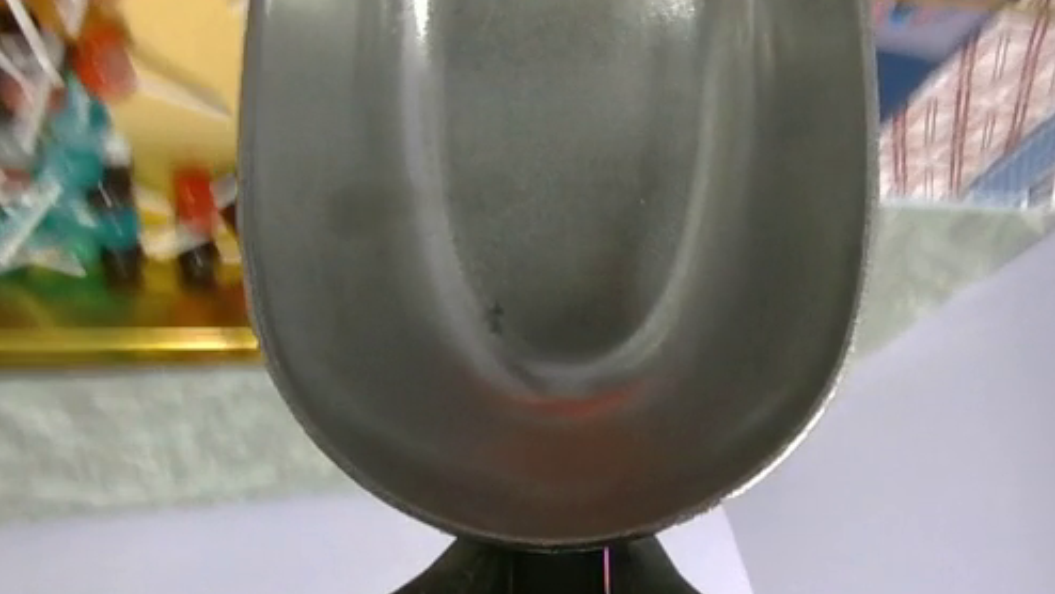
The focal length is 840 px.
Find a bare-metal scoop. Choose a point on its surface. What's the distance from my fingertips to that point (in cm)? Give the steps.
Where the fingertips would meet: at (562, 512), depth: about 14.9 cm
Bare-metal scoop: at (556, 146), depth: about 12.3 cm
Ahead = object depth - fingertip depth = 12.3 - 14.9 = -2.6 cm
Right of the fingertips: about 0.0 cm
Down from the fingertips: about -5.7 cm
Total distance = sqrt(ahead^2 + right^2 + down^2) = sqrt((-2.6)^2 + 0.0^2 + (-5.7)^2) = 6.3 cm
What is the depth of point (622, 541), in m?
0.109
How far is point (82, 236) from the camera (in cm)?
25.7
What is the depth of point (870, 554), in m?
0.635
